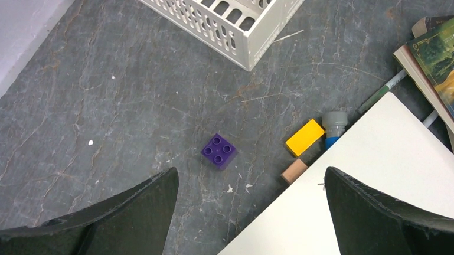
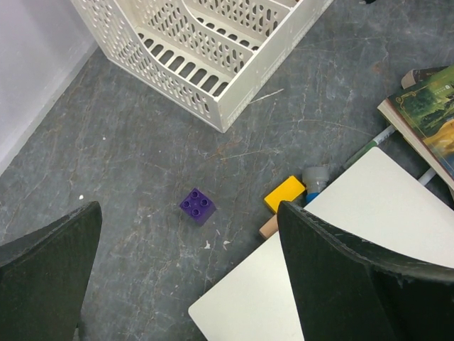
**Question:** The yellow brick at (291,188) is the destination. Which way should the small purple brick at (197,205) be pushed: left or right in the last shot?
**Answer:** right

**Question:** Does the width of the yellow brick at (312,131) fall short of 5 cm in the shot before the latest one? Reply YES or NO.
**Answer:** YES

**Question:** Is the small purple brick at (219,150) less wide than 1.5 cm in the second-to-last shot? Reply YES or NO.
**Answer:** NO

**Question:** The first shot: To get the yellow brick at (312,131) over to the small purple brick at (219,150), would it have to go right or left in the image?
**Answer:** left

